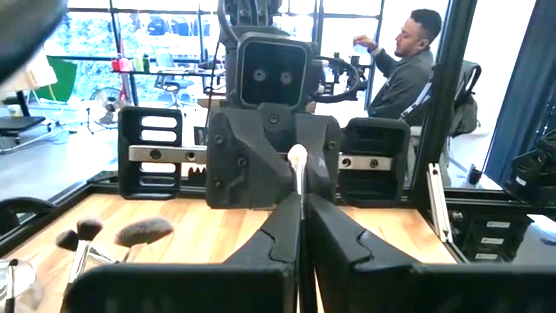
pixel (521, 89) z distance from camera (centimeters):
245
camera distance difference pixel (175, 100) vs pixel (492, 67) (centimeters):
96
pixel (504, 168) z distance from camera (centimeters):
260
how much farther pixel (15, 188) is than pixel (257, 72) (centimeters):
219
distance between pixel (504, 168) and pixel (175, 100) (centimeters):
422
